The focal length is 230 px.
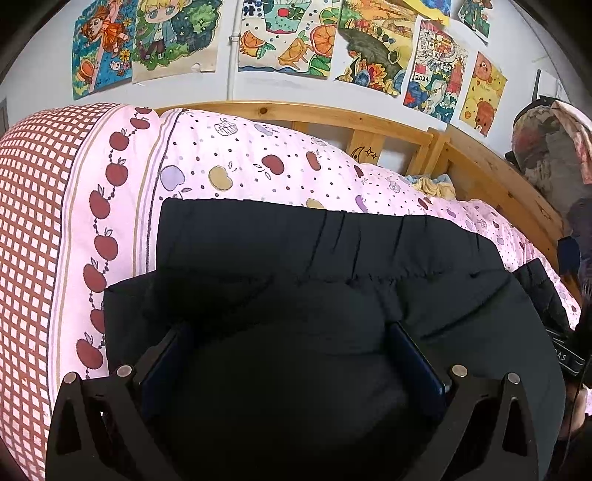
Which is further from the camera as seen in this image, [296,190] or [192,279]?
[296,190]

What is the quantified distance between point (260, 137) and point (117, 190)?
0.394ft

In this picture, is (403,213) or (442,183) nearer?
(403,213)

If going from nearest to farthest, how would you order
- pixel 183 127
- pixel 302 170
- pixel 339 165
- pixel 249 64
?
1. pixel 183 127
2. pixel 302 170
3. pixel 339 165
4. pixel 249 64

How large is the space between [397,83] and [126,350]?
2.801 feet

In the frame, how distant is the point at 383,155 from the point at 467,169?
30.5 centimetres

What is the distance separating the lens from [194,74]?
0.422m

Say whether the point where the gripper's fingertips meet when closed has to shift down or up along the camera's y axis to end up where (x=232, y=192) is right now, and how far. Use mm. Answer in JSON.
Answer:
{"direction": "up", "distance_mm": 77}

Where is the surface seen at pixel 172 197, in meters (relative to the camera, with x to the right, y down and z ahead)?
(-0.074, -0.037, 0.124)

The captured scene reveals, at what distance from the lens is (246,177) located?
15.1 cm

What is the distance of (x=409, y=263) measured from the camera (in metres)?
0.141

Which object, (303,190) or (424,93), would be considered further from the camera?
(424,93)

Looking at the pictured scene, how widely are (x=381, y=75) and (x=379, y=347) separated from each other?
0.758 m

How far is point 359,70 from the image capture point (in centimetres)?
48.4

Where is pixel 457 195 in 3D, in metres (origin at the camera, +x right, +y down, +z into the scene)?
(0.562, -0.212, 0.615)

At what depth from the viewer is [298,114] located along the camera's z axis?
20.89 inches

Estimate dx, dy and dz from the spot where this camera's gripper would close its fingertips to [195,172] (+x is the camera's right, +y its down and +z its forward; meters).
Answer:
(-0.064, -0.091, 0.004)

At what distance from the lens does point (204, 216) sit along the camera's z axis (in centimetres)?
12.6

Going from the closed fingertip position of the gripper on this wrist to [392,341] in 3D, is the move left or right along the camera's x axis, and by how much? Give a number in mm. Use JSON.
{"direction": "right", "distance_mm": 51}

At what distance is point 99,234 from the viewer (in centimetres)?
10.0

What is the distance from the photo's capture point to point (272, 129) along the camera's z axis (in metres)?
0.184

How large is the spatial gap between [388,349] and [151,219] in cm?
15.7

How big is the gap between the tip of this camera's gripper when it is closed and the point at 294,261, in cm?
3.3

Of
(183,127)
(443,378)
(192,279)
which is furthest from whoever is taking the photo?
(183,127)

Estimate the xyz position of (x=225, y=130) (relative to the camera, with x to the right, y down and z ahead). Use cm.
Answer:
(-5.3, -10.2, 15.7)

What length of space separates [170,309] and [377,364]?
0.111 meters

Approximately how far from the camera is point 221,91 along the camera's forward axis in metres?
0.484
